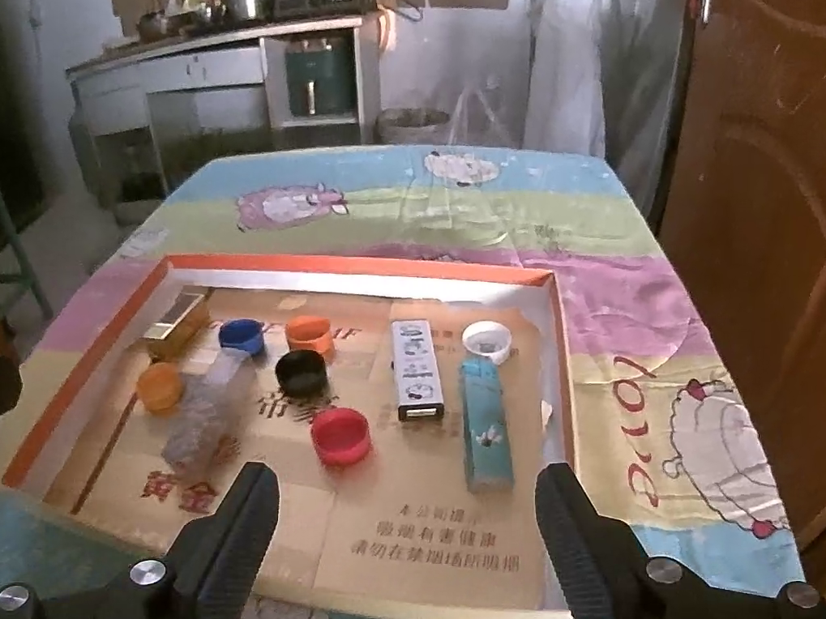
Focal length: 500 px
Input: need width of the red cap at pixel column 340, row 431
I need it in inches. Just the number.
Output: 1
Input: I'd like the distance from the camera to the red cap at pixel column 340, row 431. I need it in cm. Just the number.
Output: 26
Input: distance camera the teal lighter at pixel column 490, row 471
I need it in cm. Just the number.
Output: 24
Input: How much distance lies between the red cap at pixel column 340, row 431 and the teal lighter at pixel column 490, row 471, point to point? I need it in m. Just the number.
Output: 0.08
